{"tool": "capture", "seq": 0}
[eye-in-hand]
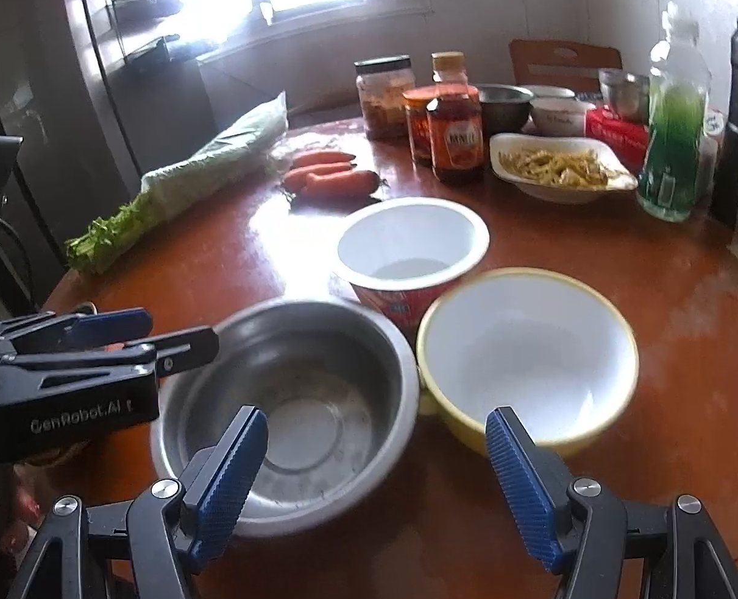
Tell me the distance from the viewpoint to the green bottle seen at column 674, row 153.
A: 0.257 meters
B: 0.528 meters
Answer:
A
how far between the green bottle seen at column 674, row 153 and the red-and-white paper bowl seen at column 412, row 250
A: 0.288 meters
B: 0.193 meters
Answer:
A
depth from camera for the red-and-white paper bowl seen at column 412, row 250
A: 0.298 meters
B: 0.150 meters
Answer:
A
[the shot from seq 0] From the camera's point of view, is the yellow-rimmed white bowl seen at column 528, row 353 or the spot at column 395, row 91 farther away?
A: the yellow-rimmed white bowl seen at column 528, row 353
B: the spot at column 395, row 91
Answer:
B
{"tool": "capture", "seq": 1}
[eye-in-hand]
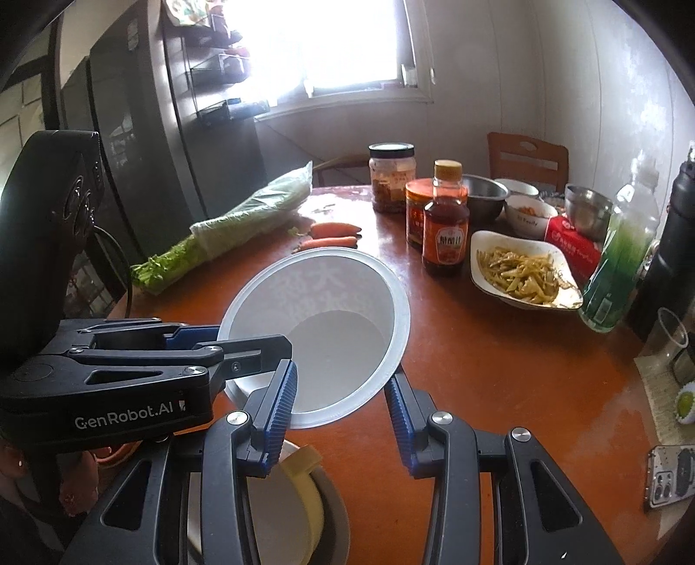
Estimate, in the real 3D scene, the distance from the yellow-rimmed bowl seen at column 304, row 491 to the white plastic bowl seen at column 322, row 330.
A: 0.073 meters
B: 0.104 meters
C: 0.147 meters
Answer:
B
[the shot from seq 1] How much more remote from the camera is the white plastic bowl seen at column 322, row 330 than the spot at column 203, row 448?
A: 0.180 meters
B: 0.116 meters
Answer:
B
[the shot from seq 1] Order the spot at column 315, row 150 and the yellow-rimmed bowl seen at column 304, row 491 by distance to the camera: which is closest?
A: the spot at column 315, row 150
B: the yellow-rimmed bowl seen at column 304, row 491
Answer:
B
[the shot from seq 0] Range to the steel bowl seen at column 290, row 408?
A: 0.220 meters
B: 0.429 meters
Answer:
A
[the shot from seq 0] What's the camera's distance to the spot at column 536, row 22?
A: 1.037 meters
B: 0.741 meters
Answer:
A
